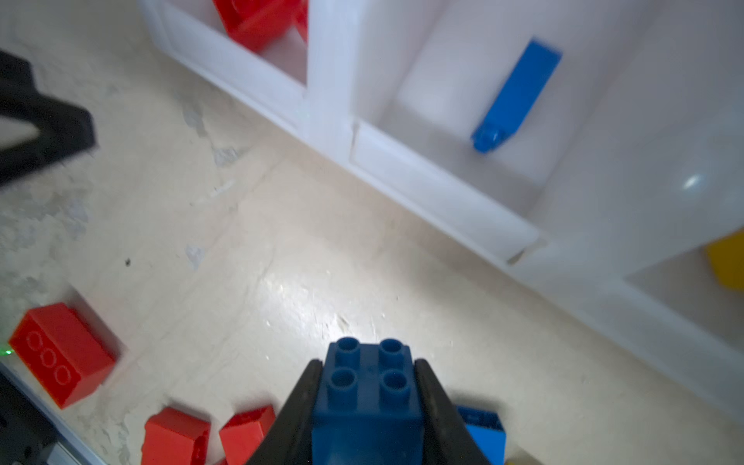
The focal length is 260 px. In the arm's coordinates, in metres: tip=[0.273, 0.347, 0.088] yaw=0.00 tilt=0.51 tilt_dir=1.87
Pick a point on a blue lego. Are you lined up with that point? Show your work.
Blue lego: at (368, 417)
Going straight down, the gripper lands at: (365, 378)
Error right in the image ~ 0.004 m
Error up in the image ~ 0.002 m
Image right, in the arm's axes = (cos(yaw), sin(yaw)) = (cos(0.00), sin(0.00)) = (1.000, 0.000)
Image up, in the arm's axes = (-sin(yaw), cos(yaw)) = (0.000, 1.000)
Move = error right * image right + error up * image up = 0.004 * (1.000, 0.000) + 0.002 * (0.000, 1.000) = (0.004, 0.002) m
Goal = tip + move = (0.273, 0.347) + (0.004, 0.002) = (0.277, 0.349) m
Length of the move = sqrt(0.004**2 + 0.002**2) = 0.004 m
Lined up (within 0.02 m)? 0.004 < 0.02, so yes
